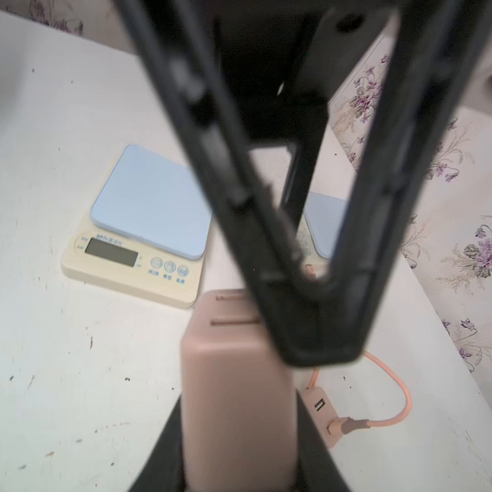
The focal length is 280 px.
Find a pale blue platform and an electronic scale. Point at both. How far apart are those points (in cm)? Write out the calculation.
Pale blue platform: at (149, 206), depth ≈ 31.8 cm
Electronic scale: at (135, 250), depth ≈ 29.5 cm
Gap across the image ≈ 4.8 cm
Depth gap = 31.8 − 29.5 = 2.3 cm
Total distance = √(gap across the image² + depth gap²) = √(4.8² + 2.3²) = 5.3 cm
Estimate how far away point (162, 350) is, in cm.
27.6
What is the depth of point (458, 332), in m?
0.528
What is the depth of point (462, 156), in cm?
52.6
